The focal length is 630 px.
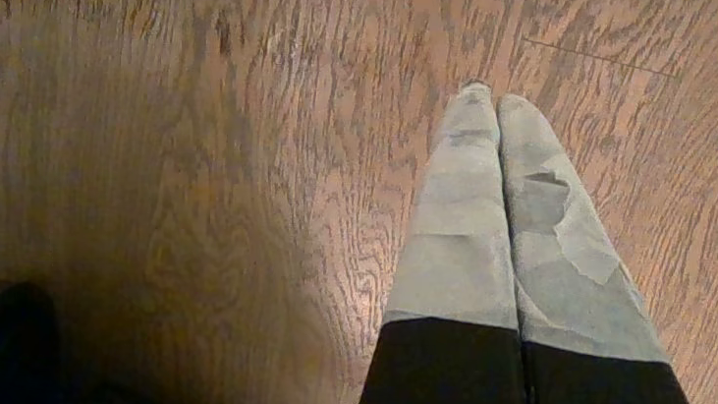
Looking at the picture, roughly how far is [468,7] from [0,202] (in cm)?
44.0

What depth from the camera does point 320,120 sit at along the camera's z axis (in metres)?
0.53

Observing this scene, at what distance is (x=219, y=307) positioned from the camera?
61.1 cm

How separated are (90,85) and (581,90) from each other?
40.5 cm

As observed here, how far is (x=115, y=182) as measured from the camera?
1.880ft

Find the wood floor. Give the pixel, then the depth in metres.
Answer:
[194, 35], 0.515 metres

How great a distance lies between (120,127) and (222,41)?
0.12 m

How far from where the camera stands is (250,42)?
51.2 centimetres

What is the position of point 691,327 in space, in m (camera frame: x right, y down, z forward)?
(0.313, 0.119, 0.570)

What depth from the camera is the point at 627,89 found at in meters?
0.49

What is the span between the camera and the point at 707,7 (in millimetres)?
459

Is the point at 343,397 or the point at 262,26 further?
the point at 343,397

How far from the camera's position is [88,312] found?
24.72 inches

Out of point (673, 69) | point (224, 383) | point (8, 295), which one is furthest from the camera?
point (224, 383)

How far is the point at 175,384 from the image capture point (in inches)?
25.57

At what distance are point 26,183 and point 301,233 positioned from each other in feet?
0.79

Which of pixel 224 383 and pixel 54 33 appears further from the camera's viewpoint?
pixel 224 383

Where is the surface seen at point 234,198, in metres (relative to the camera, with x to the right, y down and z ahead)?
(-0.106, -0.004, 0.567)
